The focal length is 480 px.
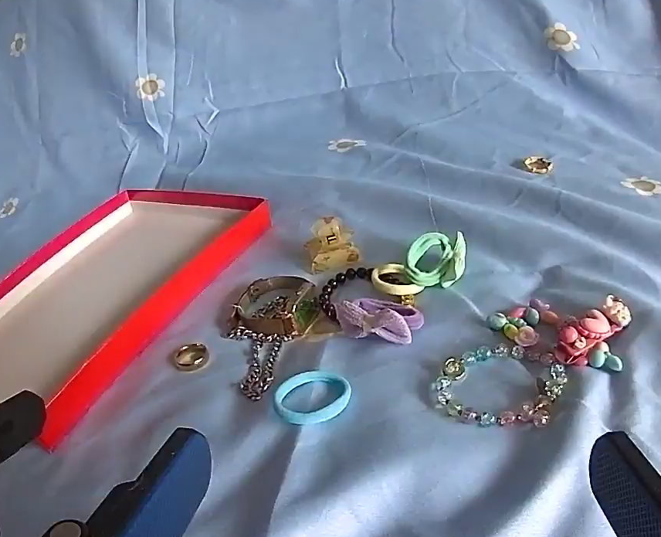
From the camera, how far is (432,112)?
0.560 m

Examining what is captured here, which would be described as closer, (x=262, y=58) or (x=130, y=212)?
(x=130, y=212)

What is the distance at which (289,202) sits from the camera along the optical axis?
1.473ft

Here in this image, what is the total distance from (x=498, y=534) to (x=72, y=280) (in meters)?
0.426

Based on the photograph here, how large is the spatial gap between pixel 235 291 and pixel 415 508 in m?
0.226

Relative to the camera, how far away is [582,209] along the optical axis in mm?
335

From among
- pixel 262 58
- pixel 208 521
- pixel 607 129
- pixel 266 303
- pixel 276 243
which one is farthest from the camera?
pixel 262 58

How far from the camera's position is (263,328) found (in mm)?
308

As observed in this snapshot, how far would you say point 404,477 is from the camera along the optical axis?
0.604ft

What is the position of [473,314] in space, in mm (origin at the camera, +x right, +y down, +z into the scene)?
(86, 28, 276)

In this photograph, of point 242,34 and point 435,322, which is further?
point 242,34

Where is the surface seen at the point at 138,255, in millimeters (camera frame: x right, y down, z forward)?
(-188, -15, 439)

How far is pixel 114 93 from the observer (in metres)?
0.643

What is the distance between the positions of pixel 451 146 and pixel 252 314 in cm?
30.4

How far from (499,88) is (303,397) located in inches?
19.11

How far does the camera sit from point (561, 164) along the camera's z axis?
435 millimetres

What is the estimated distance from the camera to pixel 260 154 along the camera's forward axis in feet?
1.899

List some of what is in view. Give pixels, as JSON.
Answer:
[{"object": "blue band", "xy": [312, 398]}, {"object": "bead bracelet", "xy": [499, 390]}]
